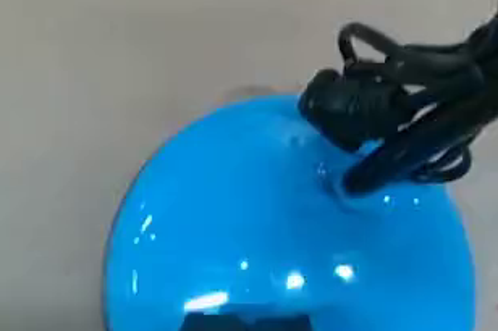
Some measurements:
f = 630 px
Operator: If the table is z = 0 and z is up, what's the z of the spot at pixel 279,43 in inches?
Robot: 0.0 inches
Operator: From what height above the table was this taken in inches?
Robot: 9.0 inches
